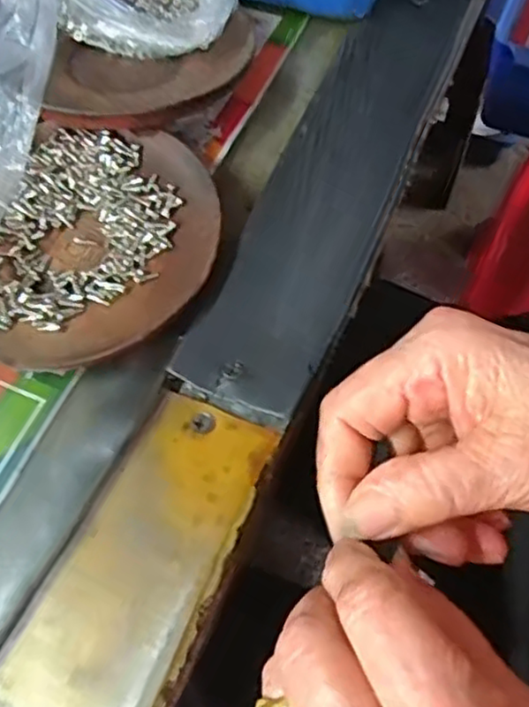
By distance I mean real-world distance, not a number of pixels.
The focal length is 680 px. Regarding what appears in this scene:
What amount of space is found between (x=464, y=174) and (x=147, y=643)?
1.024 meters

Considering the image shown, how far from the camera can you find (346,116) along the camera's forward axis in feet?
0.944

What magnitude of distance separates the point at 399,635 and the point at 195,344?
12.2cm

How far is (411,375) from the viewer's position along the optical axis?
209mm

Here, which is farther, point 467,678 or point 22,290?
point 22,290

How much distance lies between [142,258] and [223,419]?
0.071 meters

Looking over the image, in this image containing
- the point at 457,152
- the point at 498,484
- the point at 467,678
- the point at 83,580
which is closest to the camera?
the point at 467,678

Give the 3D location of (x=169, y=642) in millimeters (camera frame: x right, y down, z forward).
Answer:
(-29, 88, 208)

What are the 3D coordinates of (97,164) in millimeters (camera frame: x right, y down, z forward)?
(-69, -78, 280)

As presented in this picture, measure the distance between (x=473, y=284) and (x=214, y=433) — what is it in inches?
20.73

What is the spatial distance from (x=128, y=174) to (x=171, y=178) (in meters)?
0.019

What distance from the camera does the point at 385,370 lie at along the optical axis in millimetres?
213

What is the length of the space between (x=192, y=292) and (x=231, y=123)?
0.098 meters

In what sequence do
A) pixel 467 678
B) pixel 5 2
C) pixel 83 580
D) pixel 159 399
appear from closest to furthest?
pixel 467 678 → pixel 83 580 → pixel 159 399 → pixel 5 2

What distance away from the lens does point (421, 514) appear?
0.198 metres

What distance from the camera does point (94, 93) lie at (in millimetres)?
288

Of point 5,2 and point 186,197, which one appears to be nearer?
point 186,197

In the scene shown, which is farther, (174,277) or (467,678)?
(174,277)

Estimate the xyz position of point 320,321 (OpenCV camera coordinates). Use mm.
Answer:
(20, -12, 247)

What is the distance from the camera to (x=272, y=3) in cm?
31.4

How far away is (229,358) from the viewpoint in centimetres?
24.1

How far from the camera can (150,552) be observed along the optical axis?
0.222 meters

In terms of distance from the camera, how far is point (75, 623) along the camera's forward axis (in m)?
0.214
